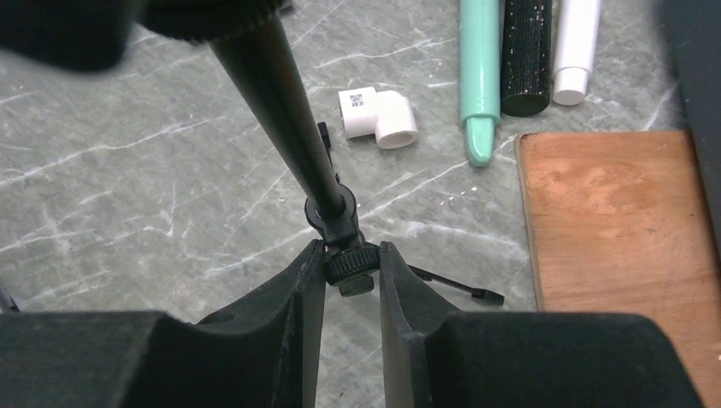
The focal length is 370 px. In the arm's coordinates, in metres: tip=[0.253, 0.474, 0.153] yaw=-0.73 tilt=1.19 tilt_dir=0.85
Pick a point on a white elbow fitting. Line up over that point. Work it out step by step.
White elbow fitting: pixel (377, 112)
Spot straight below the gripper: (353, 248)
Offset right in the image ≈ 0.010 m
Offset up in the image ≈ 0.127 m
Image right, in the arm's axes = (cos(yaw), sin(yaw)) = (cos(-0.73), sin(-0.73)) = (0.745, -0.667)
Image up, in the arm's axes = (-sin(yaw), cos(yaw)) = (0.667, 0.745)
Move = offset right · image right + offset up · image up = 0.010 · (0.745, -0.667) + 0.127 · (0.667, 0.745) = (0.092, 0.088) m
Goal = tip + move = (0.253, 0.474) + (0.092, 0.088) = (0.345, 0.562) m
Distance to move = √(0.092² + 0.088²) = 0.127 m
Lined up before moving (within 0.02 m)? 0.127 ≥ 0.02, so no
